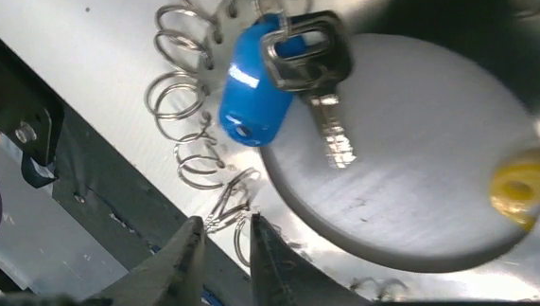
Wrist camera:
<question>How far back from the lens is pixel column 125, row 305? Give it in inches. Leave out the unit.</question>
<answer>2.6</answer>
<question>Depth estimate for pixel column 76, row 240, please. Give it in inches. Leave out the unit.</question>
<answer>13.1</answer>
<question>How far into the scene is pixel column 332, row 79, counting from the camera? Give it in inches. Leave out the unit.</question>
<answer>4.4</answer>
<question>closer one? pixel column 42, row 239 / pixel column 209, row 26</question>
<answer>pixel column 209, row 26</answer>
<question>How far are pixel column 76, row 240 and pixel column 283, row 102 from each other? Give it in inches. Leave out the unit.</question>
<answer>11.1</answer>
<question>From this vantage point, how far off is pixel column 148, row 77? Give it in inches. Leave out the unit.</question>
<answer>6.6</answer>
